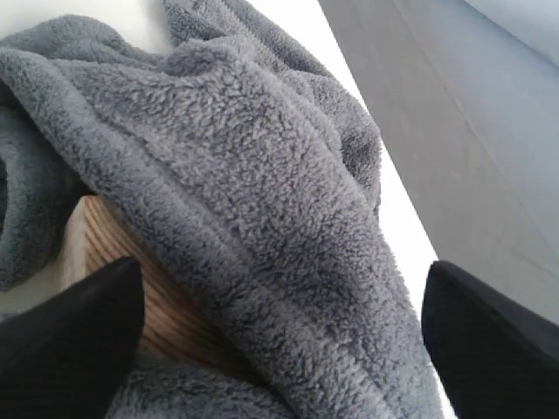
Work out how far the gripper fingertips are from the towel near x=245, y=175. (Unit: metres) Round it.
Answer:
I estimate 0.05 metres.
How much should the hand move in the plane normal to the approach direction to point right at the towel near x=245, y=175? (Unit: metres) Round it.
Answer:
Shift 0.01 metres left and 0.03 metres up.
